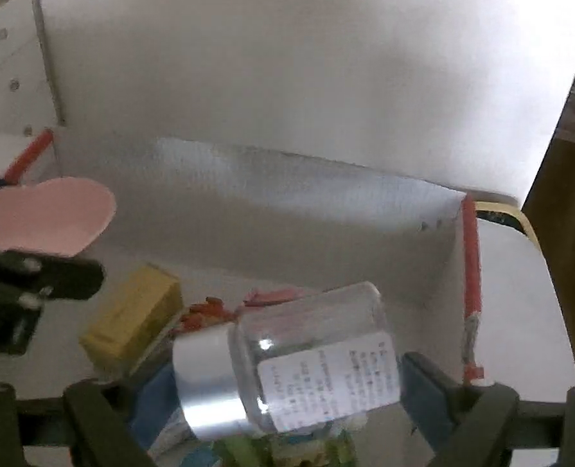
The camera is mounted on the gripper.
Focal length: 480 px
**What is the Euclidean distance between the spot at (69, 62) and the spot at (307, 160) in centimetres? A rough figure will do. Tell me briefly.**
I get 105 centimetres.

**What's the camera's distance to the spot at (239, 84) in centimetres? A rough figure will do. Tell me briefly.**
105 centimetres.

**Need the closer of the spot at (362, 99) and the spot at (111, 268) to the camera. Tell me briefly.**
The spot at (111, 268) is closest.

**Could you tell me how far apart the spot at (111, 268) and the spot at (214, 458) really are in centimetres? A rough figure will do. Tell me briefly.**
Roughly 17 centimetres.

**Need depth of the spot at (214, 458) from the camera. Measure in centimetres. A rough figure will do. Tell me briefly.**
21 centimetres.

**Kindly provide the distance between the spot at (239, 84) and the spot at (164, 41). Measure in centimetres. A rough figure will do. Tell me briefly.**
Somewhere around 20 centimetres.

